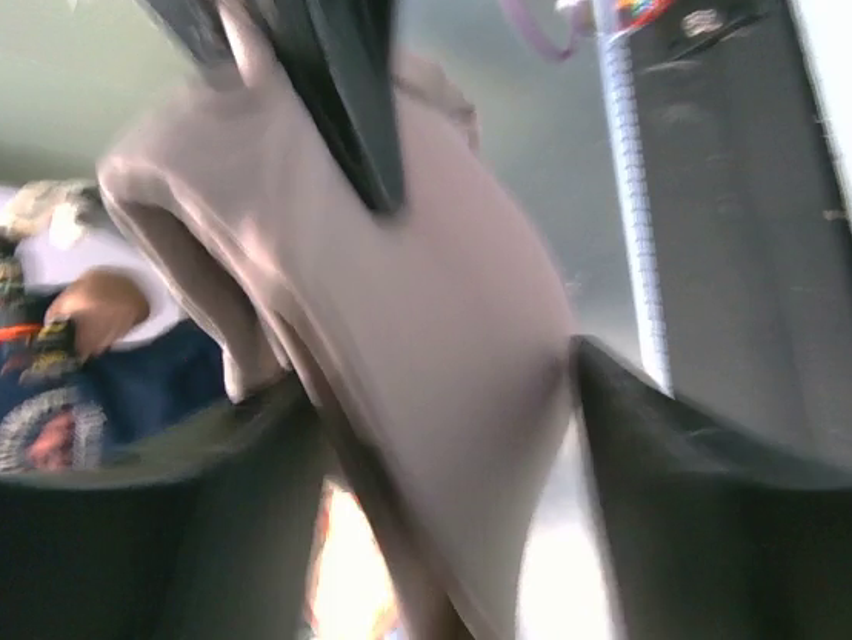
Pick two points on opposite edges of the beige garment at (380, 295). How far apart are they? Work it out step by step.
Actual size ≈ 10.2 cm
Opposite edges: (229, 70), (530, 517)
Size in pixels = sqrt((530 - 229)^2 + (517 - 70)^2) = 539 px
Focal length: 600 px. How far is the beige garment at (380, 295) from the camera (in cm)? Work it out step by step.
Distance = focal length * actual size / size in pixels = 600 * 10.2 / 539 = 11.4 cm
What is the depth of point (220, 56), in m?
0.108
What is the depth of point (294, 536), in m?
0.109
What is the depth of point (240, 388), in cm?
10.6
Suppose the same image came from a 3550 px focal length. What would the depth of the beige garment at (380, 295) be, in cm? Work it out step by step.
Distance = focal length * actual size / size in pixels = 3550 * 10.2 / 539 = 67.2 cm
